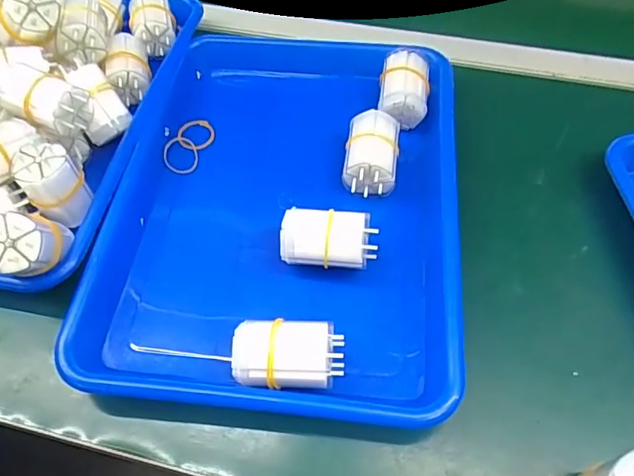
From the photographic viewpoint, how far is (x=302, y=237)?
0.35 metres

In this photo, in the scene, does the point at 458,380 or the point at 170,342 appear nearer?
the point at 458,380

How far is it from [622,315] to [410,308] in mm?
143

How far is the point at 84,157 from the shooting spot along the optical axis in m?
0.42

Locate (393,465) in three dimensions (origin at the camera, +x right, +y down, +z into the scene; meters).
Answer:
(0.045, 0.134, 0.305)

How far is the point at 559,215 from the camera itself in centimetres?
39.7

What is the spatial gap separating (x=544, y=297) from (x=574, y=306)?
0.02m

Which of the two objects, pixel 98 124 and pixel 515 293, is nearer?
pixel 515 293

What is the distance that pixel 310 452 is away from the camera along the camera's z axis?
312 mm

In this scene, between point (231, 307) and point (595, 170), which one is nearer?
point (231, 307)

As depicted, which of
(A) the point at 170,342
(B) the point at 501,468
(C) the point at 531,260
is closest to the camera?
(B) the point at 501,468

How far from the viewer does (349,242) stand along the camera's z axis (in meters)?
0.35

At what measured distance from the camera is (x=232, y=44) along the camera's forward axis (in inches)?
19.53

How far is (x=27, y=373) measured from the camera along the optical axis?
0.34m

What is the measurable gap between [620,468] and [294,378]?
0.17 m

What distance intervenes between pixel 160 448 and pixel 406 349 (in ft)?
0.54

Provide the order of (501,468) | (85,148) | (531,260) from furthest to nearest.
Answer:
(85,148), (531,260), (501,468)

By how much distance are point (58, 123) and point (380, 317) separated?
269 millimetres

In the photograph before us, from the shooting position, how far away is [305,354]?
30.1 centimetres

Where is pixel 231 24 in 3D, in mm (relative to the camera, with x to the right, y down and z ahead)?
(-86, -216, 524)

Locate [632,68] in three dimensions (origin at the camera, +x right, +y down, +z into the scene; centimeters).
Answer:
(29.6, -16.0, 48.8)

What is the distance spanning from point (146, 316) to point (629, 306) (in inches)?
13.04

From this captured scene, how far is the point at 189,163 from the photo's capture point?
0.43 m
